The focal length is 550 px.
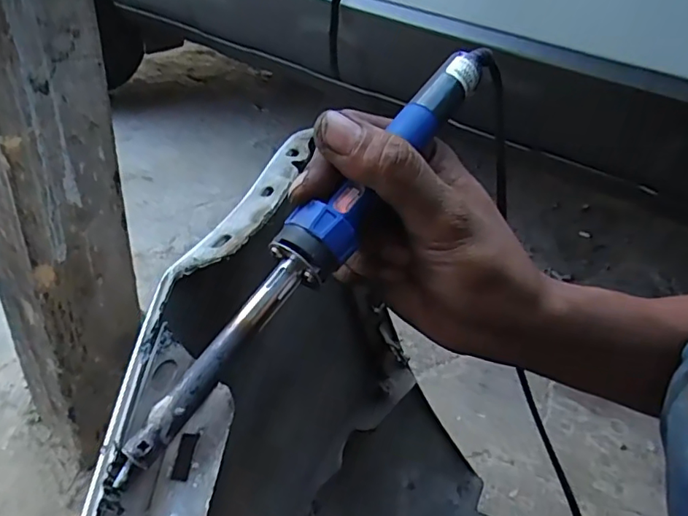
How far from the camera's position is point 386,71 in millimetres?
812

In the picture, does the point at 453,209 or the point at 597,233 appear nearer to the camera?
the point at 453,209

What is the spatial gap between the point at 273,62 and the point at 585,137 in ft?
1.826

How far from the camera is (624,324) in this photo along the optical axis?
0.937 feet

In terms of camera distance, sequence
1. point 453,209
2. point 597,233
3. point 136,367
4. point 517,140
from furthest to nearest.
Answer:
point 597,233 > point 517,140 > point 453,209 > point 136,367

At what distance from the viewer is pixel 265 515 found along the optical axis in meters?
0.446

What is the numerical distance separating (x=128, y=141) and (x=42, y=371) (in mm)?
836

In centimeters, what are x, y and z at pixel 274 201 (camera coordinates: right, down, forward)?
(-3.5, -2.8, 27.2)

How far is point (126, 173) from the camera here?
1133mm

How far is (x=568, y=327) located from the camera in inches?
10.27

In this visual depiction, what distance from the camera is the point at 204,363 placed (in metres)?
0.188

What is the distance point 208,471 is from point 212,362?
0.037 m

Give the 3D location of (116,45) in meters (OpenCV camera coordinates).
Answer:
(-0.539, -0.502, 1.283)

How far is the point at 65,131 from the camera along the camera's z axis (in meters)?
0.431

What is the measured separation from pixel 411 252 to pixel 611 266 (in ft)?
3.295

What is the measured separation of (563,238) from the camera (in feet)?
3.790

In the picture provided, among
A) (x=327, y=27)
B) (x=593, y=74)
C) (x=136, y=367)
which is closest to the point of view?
(x=136, y=367)

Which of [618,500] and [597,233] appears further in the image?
[597,233]

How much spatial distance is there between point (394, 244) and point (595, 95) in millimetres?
506

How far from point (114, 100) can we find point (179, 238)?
0.721 m

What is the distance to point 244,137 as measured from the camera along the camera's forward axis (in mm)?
1305

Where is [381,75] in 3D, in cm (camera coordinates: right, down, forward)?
(5.7, -27.5, 82.5)

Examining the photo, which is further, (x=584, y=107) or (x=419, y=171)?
(x=584, y=107)
